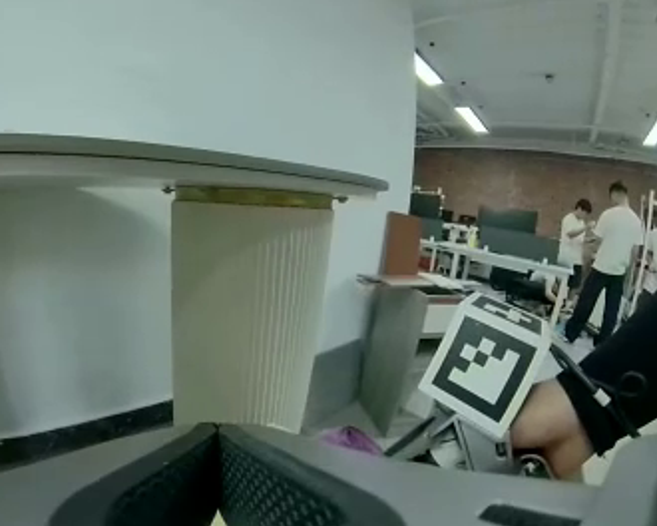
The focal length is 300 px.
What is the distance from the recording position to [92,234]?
543 mm

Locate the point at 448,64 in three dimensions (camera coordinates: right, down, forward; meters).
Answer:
(1.572, -2.322, 3.396)

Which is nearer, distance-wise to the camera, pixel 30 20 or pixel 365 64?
pixel 30 20

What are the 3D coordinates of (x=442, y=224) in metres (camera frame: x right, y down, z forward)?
(1.335, -0.444, 3.616)

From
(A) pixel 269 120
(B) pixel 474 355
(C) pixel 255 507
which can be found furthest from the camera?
(A) pixel 269 120

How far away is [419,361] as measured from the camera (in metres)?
1.324

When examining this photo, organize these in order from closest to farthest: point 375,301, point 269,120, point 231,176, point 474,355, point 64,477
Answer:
point 64,477 < point 474,355 < point 231,176 < point 269,120 < point 375,301

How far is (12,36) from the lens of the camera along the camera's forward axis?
308 mm

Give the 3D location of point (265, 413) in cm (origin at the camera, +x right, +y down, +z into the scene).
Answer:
(-9.4, 25.6, 47.1)

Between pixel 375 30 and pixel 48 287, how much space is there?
1655mm

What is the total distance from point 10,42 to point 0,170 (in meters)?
0.613

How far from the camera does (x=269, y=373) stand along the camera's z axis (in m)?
0.454

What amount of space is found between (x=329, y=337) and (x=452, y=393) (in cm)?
120.8

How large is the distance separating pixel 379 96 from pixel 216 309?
1.336 meters

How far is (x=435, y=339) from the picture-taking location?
53.42 inches

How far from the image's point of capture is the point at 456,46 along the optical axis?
116.02 inches

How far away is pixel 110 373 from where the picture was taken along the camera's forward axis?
624 mm

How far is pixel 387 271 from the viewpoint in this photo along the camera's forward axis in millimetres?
1584

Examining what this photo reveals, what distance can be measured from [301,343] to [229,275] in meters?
0.172

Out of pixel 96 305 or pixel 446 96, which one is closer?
pixel 96 305

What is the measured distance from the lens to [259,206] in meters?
0.388

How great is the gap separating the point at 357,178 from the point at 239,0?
0.801 metres

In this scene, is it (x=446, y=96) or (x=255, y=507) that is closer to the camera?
(x=255, y=507)
